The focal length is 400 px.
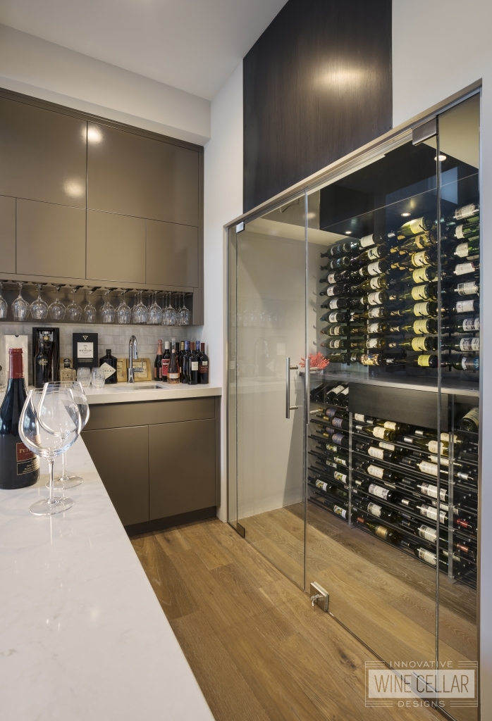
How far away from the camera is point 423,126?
1403 millimetres

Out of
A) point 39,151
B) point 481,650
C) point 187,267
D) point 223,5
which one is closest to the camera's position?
point 481,650

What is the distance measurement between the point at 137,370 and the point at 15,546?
8.59 feet

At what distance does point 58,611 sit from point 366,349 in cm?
153

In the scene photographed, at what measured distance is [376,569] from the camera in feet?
5.70

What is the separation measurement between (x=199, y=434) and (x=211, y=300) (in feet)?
3.30

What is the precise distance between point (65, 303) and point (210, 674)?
249cm

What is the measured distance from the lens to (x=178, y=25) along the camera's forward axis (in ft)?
7.58

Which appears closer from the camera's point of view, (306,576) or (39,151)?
(306,576)

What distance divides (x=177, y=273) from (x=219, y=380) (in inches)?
35.5

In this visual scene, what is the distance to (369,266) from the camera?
1779mm

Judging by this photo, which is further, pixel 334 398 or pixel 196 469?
pixel 196 469

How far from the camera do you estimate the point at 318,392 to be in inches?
80.1

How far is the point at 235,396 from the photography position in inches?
111

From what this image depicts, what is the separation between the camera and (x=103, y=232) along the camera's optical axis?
9.18 feet

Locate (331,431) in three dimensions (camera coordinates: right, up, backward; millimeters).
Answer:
(429, -355, -1989)

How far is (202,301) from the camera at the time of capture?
317cm

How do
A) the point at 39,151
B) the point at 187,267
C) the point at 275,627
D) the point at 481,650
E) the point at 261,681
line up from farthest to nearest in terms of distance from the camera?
the point at 187,267 → the point at 39,151 → the point at 275,627 → the point at 261,681 → the point at 481,650

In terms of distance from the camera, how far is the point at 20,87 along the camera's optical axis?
243cm

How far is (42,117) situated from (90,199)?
550 mm

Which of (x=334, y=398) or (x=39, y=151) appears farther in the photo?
(x=39, y=151)

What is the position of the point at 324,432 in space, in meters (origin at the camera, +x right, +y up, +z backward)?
(0.40, -0.37, -2.02)

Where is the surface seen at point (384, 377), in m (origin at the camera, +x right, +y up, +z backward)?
(0.59, -0.07, -1.70)
